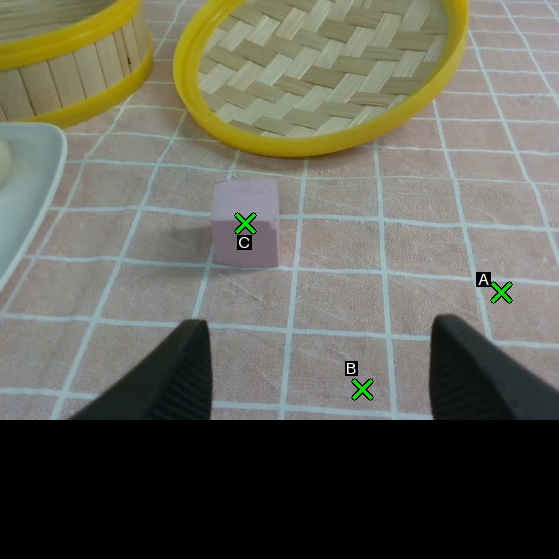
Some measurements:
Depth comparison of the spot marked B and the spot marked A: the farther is the spot marked A.
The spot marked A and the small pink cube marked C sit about 5.4 inches from each other.
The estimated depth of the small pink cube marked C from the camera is 10.5 inches.
